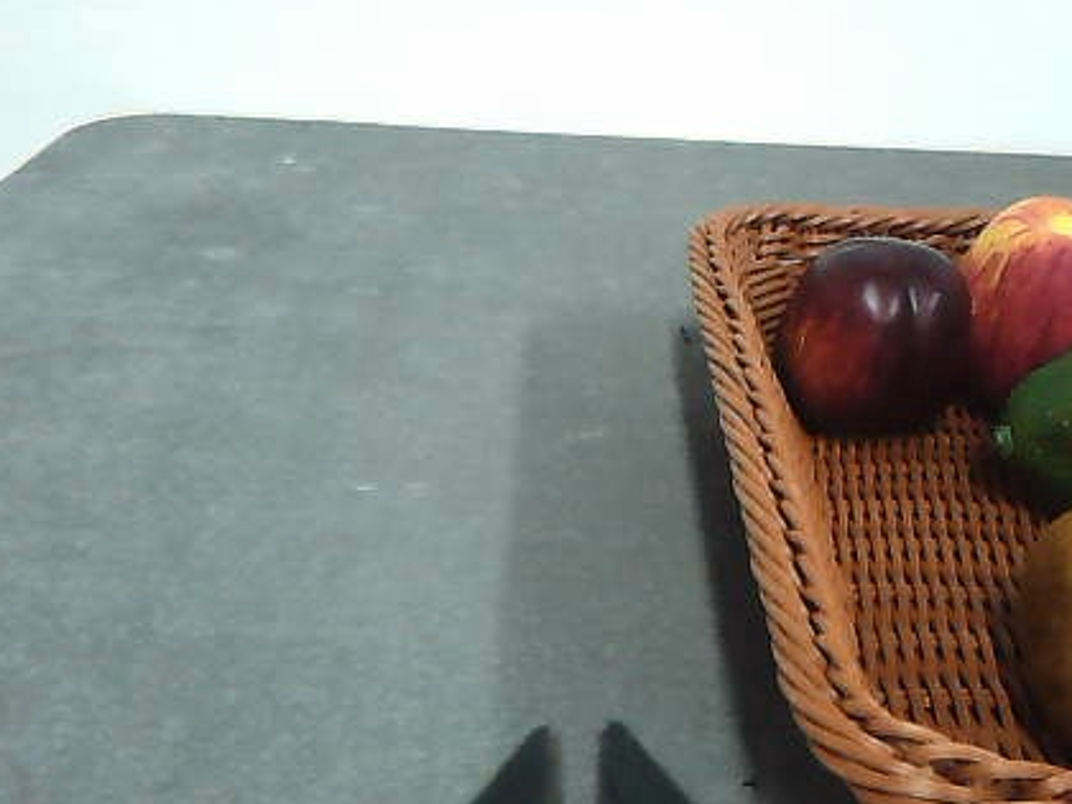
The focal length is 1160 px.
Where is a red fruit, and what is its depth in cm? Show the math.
Position in the image: (871, 353)
Edge pixels: (871, 238), (871, 430)
Size in pixels = 430 − 238 = 192 px
Physical size ≈ 6.3 cm
Depth = focal length × physical size / size in pixels = 1160 × 6.3 / 192 = 38.1 cm
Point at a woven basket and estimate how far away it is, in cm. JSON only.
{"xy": [886, 542], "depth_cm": 34.4}
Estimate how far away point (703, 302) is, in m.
0.367
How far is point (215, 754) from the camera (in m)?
0.275
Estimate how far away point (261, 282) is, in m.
0.506
